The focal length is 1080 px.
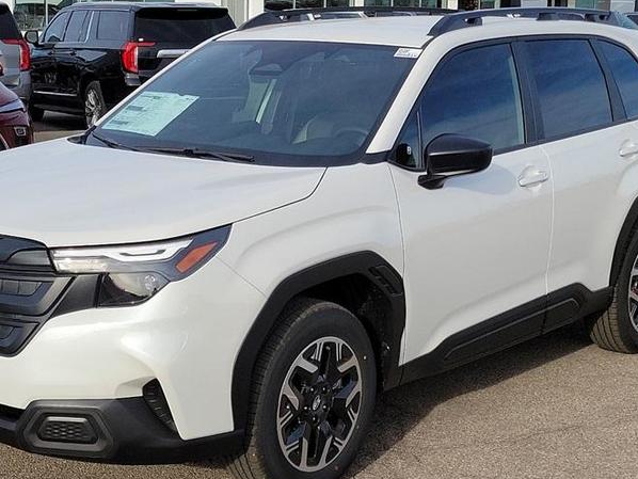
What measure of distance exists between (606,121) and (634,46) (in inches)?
27.5

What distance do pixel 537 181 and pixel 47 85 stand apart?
1278cm

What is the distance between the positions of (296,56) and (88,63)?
11.0 m

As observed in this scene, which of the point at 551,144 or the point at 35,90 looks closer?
the point at 551,144

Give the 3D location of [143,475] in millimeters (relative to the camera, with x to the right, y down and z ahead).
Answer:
(-686, 922, 4203)

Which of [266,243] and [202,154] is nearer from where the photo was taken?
[266,243]

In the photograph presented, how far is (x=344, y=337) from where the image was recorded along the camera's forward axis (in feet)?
13.2

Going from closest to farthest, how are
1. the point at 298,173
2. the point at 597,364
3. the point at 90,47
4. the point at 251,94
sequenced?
1. the point at 298,173
2. the point at 251,94
3. the point at 597,364
4. the point at 90,47

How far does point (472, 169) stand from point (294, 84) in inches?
37.6

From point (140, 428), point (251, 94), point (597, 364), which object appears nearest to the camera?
point (140, 428)

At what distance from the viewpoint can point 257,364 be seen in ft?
12.3

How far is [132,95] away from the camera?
5444 millimetres

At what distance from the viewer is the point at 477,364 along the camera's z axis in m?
5.79

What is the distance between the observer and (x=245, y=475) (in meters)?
3.85

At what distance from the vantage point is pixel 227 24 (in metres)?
15.3

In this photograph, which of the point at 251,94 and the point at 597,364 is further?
the point at 597,364

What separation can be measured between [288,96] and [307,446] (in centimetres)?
160

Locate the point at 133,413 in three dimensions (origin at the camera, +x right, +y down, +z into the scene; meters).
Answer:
(-0.60, 0.56, 3.46)

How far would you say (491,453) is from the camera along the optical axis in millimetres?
4562

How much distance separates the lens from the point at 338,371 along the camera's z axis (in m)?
4.06

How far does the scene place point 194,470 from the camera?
4247 mm

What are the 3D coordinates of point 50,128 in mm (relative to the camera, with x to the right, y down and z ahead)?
(-4170, -1725, 16595)

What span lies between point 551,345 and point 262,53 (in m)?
2.42
